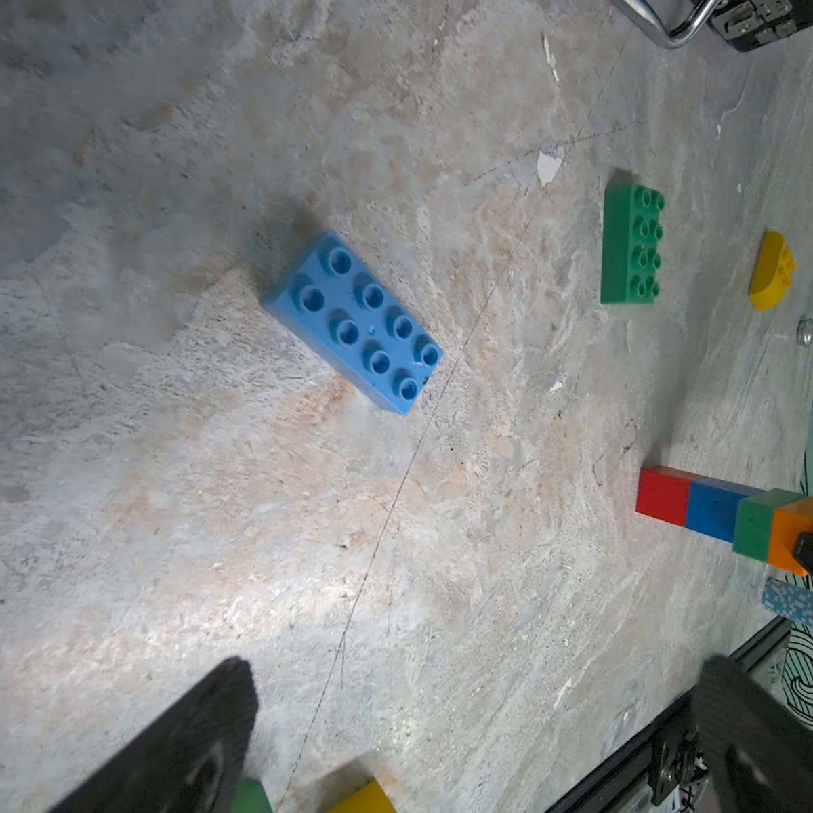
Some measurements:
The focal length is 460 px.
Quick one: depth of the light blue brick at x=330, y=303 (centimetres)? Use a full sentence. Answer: The light blue brick at x=330, y=303 lies at roughly 16.1 cm from the camera.
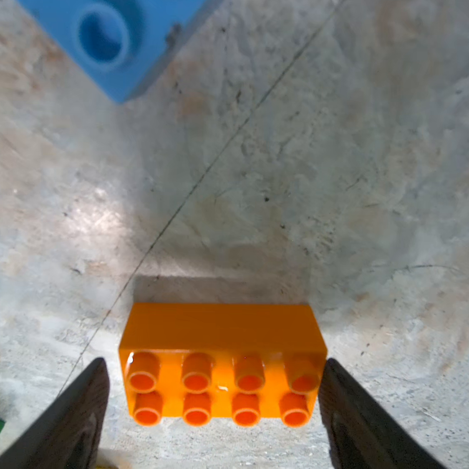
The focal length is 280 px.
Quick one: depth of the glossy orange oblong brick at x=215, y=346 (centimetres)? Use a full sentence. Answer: The glossy orange oblong brick at x=215, y=346 lies at roughly 8.5 cm from the camera.
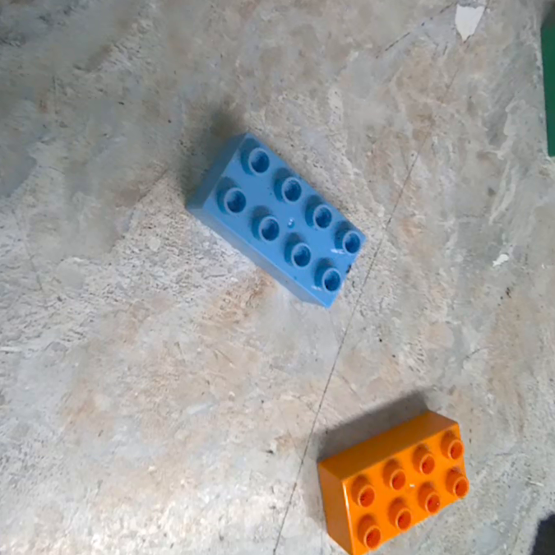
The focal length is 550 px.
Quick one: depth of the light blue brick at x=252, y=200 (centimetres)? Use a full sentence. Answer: The light blue brick at x=252, y=200 lies at roughly 19.7 cm from the camera.
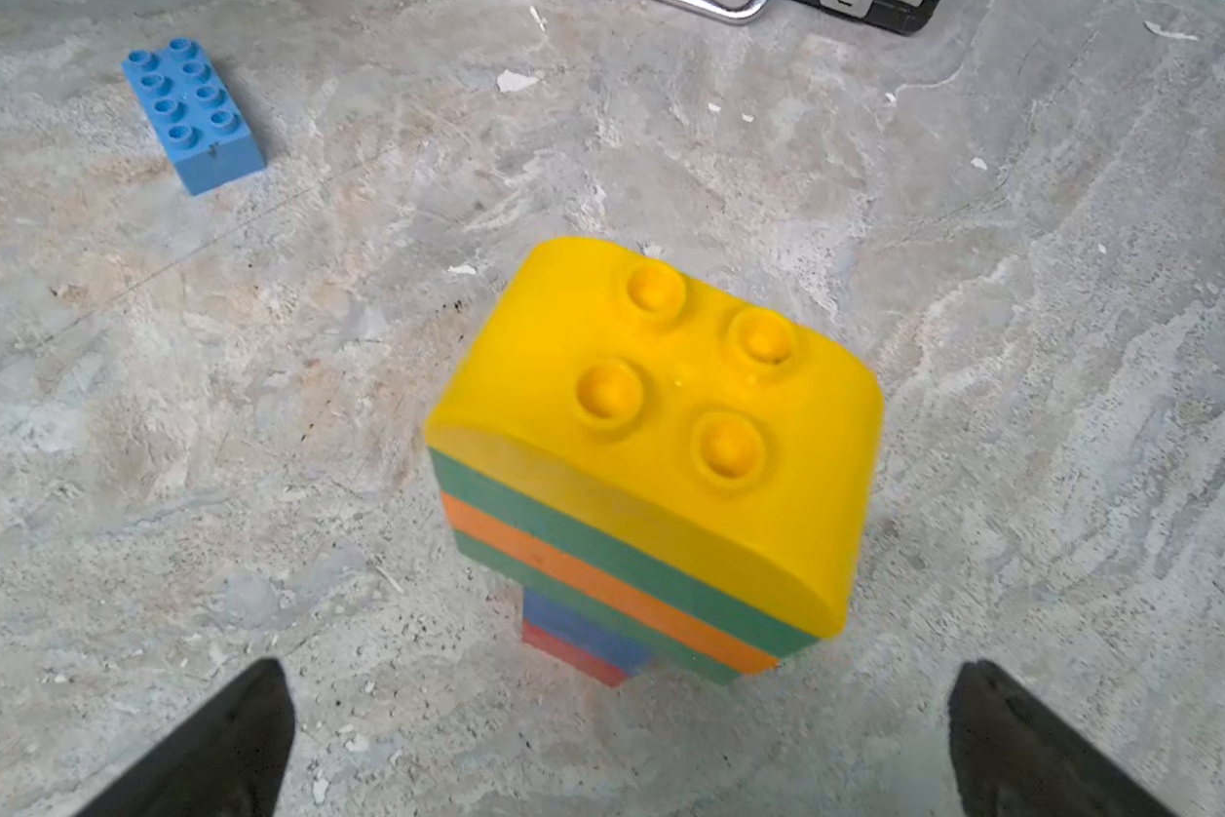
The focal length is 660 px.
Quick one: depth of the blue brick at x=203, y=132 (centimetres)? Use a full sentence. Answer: The blue brick at x=203, y=132 lies at roughly 26.7 cm from the camera.
